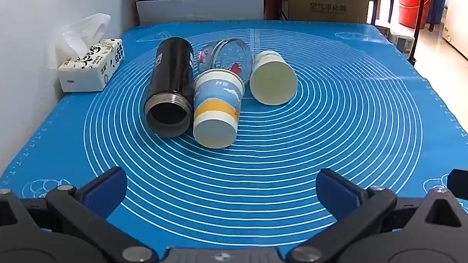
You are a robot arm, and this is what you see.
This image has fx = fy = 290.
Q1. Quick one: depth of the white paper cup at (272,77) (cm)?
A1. In this image, the depth of the white paper cup at (272,77) is roughly 39.2 centimeters.

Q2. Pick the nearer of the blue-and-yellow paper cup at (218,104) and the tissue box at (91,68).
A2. Depth-wise, of the blue-and-yellow paper cup at (218,104) and the tissue box at (91,68), the nearer is the blue-and-yellow paper cup.

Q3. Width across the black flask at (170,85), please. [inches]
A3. For the black flask at (170,85), the width is 2.2 inches.

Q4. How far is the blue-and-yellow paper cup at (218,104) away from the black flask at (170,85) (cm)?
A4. In the real scene, the blue-and-yellow paper cup at (218,104) and the black flask at (170,85) are separated by 7.3 centimeters, point to point.

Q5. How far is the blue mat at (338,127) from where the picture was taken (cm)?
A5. In this image, the depth of the blue mat at (338,127) is roughly 36.2 centimeters.

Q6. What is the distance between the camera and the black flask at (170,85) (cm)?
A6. The distance from the camera to the black flask at (170,85) is 36.2 centimeters.

